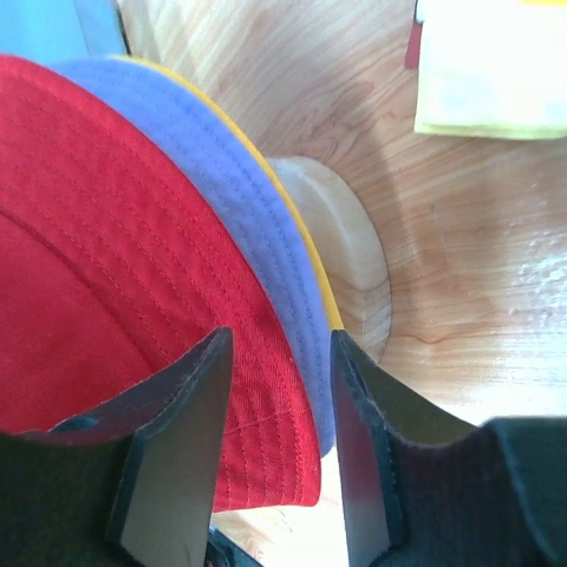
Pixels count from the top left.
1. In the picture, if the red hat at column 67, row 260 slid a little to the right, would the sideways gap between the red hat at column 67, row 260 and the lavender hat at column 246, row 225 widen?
No.
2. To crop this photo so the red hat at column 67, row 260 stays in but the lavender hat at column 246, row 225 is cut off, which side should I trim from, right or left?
Right.
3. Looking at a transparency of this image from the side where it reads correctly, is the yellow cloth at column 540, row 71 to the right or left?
Right.
